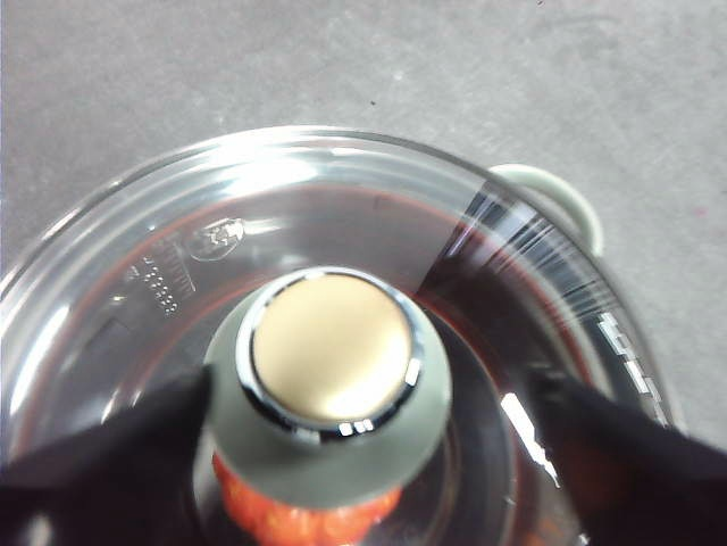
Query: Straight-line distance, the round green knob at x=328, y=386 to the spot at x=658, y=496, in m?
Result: Approx. 0.073 m.
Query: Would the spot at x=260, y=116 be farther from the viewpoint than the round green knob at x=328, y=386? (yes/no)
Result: Yes.
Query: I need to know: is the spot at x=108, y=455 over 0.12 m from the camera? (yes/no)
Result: No.
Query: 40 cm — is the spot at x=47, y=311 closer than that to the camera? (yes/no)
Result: Yes.
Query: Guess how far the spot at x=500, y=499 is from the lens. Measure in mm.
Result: Approx. 249 mm.
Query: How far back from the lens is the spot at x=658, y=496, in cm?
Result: Approx. 8.3 cm.
